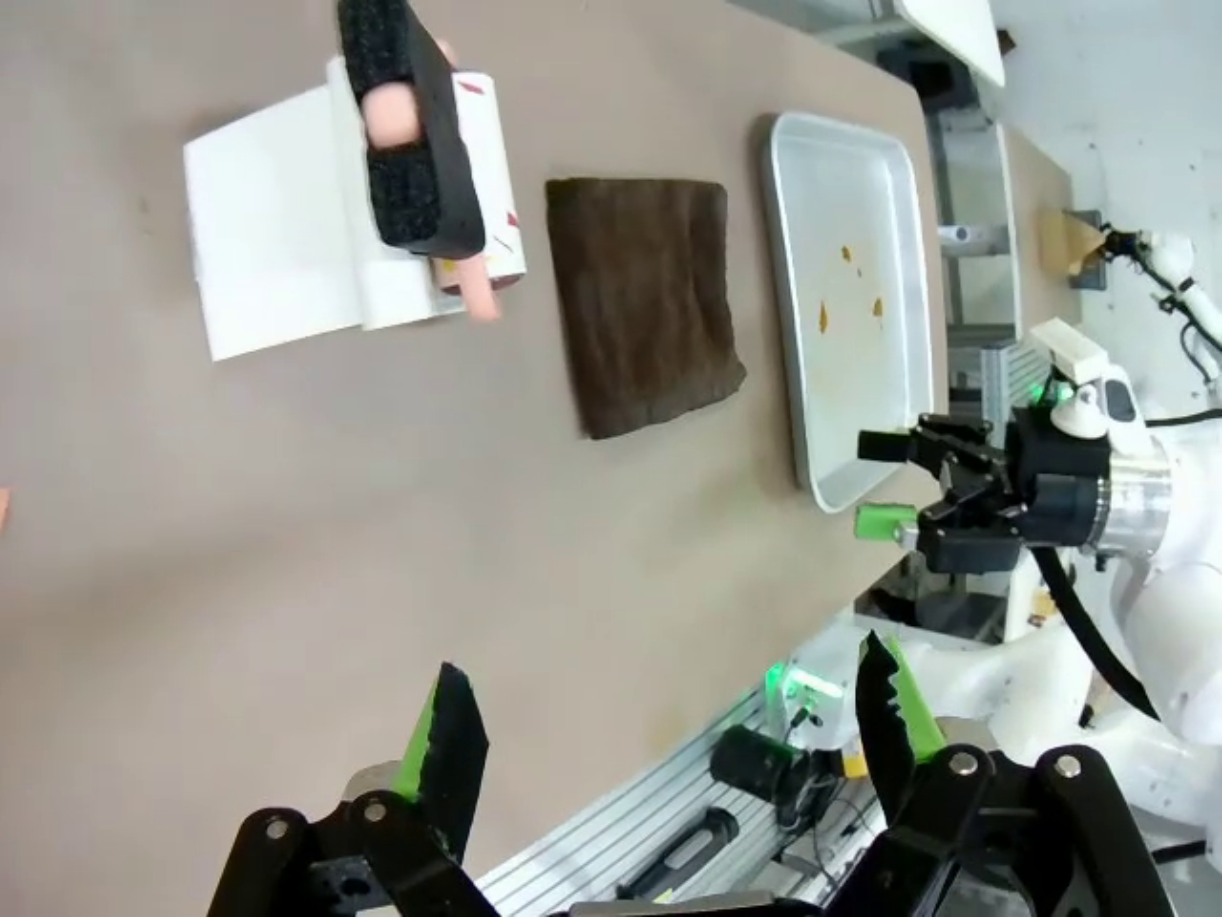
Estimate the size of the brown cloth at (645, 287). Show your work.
True size ≈ 16.3 cm
Edge pixels: (633, 179), (660, 420)
Size in the image = √((660 - 633)² + (420 - 179)²) = 243 px
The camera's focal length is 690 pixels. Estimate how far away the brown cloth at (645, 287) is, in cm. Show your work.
Distance = focal length × true size / size in the image = 690 × 16.3 / 243 = 46.3 cm
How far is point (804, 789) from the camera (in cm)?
87.3
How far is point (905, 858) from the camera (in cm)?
7.5
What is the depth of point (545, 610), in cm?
42.4
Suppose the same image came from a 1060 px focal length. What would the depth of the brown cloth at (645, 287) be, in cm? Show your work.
Distance = focal length × true size / size in the image = 1060 × 16.3 / 243 = 71.1 cm
